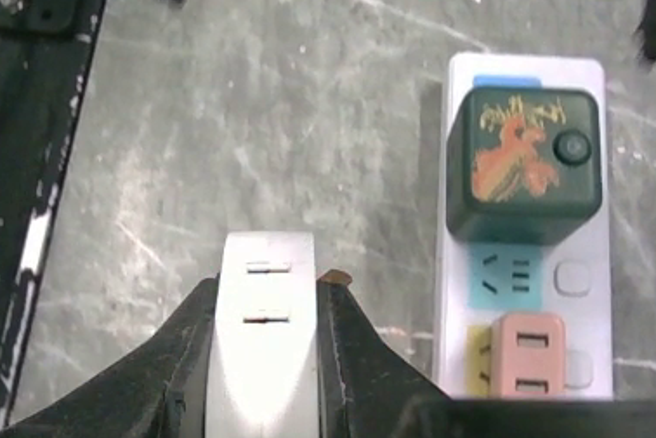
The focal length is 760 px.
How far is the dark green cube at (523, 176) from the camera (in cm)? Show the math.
Actual span ≈ 6.6 cm
Edge pixels: (522, 242), (526, 89)
Span in the image = √((526 − 522)² + (242 − 89)²) = 153 px
Depth = focal length × actual span ÷ span in the image = 760 × 6.6 ÷ 153 = 32.8 cm
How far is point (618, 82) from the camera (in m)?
0.410
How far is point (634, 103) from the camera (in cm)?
40.6
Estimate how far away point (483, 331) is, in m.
0.346
